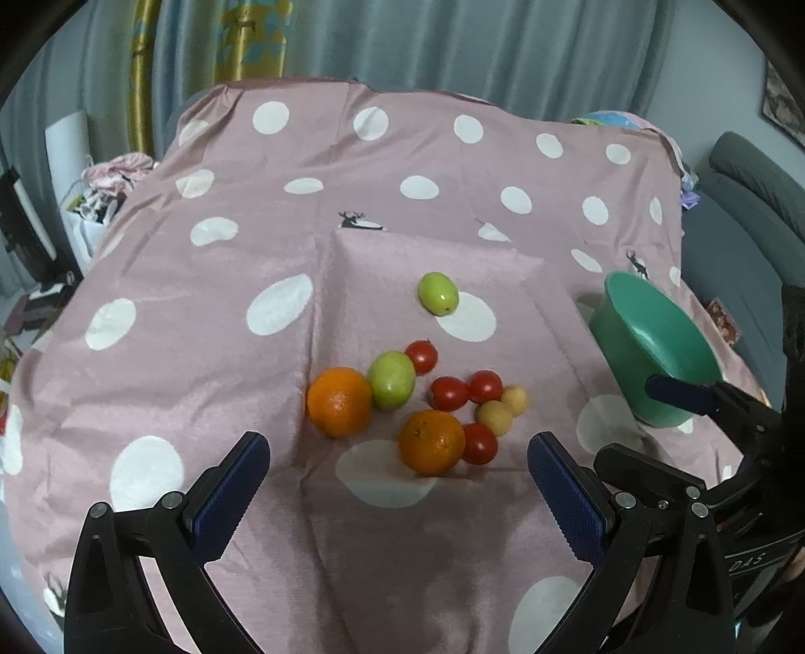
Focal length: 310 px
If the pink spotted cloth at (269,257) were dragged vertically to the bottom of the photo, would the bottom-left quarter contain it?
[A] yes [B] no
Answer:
A
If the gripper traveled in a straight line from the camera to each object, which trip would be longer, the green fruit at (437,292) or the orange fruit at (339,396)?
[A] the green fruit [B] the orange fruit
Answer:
A
